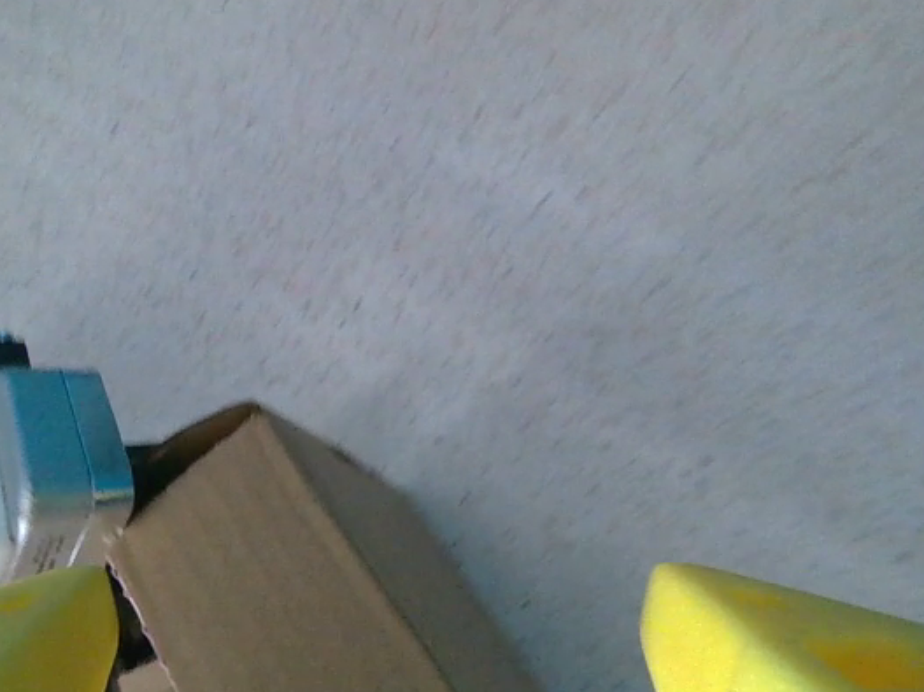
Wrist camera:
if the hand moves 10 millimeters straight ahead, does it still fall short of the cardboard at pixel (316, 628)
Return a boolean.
true
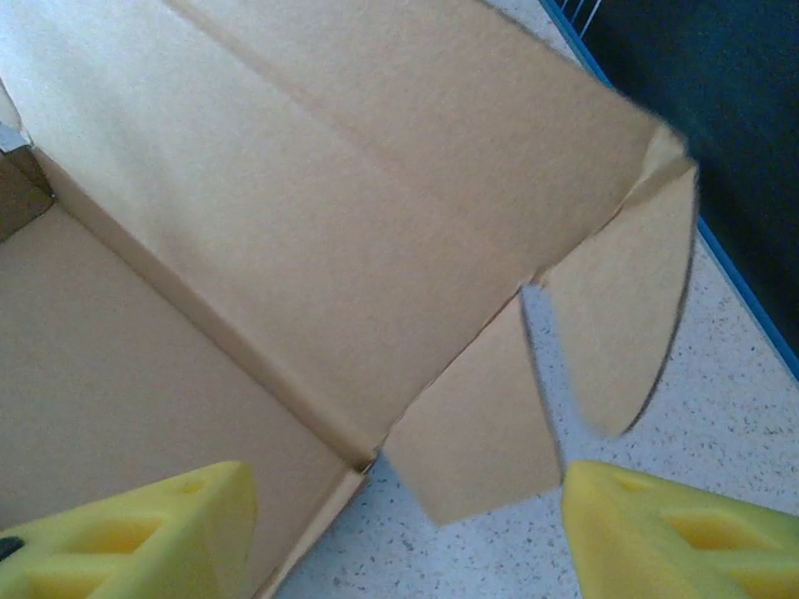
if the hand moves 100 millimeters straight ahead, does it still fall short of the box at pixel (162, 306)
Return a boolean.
true
